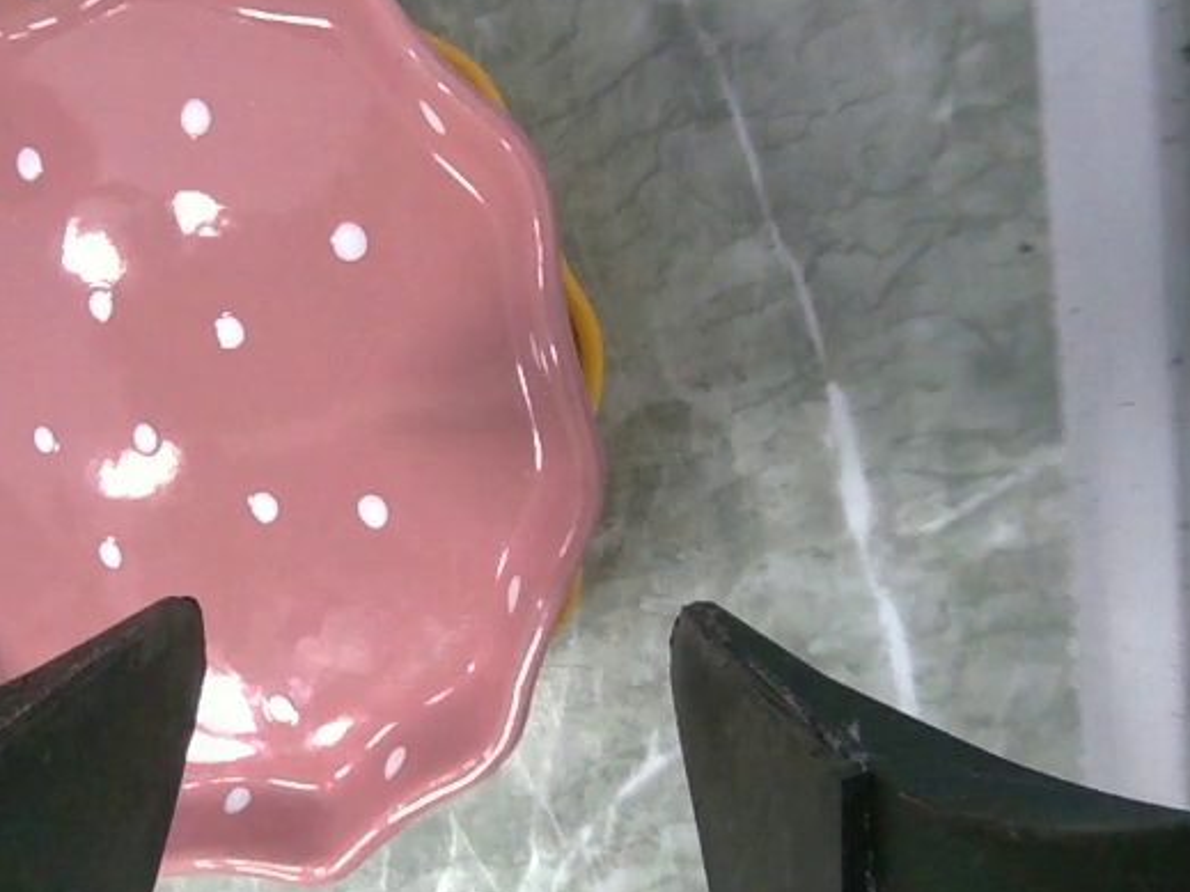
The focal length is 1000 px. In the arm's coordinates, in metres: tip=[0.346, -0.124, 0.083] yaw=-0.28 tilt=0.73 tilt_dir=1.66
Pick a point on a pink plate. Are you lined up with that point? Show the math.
Pink plate: pixel (182, 358)
Spot straight below the gripper: (502, 563)
Error right in the image ≈ -0.072 m
Error up in the image ≈ 0.036 m
Image right, in the arm's axes = (cos(yaw), sin(yaw)) = (cos(-0.28), sin(-0.28)) = (0.961, -0.276)
Image up, in the arm's axes = (-sin(yaw), cos(yaw)) = (0.276, 0.961)
Move = error right * image right + error up * image up = -0.072 * (0.961, -0.276) + 0.036 * (0.276, 0.961) = (-0.059, 0.054) m
Goal = tip + move = (0.346, -0.124) + (-0.059, 0.054) = (0.287, -0.070) m
Length of the move = sqrt((-0.059)^2 + 0.054^2) = 0.080 m
Lined up (within 0.02 m)? 0.080 >= 0.02, so no
